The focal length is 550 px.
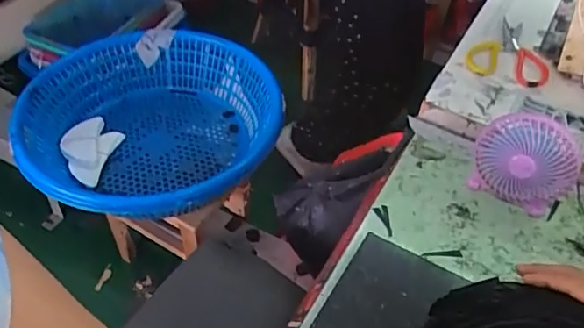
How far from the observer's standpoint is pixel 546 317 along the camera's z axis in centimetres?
53.7

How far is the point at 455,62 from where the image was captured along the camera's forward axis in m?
0.982

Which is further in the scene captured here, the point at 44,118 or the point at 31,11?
the point at 31,11

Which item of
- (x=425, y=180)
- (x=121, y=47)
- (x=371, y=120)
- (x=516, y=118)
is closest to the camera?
(x=516, y=118)

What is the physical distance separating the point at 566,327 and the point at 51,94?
1.084 metres

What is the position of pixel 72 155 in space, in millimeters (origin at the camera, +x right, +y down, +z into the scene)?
(-464, -18, 1157)

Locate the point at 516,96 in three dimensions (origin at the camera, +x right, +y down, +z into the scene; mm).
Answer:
(374, -112, 918)

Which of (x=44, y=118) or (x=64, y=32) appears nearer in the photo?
(x=44, y=118)

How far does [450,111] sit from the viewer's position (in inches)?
35.03

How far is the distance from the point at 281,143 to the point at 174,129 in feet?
1.632

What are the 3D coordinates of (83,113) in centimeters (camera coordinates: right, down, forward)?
(-47.7, -11.6, 125.4)

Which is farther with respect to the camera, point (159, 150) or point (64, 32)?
point (64, 32)

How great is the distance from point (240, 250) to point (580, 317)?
0.506m

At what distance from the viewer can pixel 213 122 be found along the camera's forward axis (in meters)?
1.282

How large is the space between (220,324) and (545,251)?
0.484 meters

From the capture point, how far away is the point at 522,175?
745mm

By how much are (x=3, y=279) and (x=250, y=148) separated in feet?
3.215

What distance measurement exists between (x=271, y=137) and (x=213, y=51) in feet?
0.883

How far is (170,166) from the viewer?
1.174 m

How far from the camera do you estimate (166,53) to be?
135.1 centimetres

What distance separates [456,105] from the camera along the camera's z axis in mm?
903

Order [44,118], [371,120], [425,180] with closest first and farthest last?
1. [425,180]
2. [44,118]
3. [371,120]

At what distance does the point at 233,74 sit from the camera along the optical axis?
1302mm
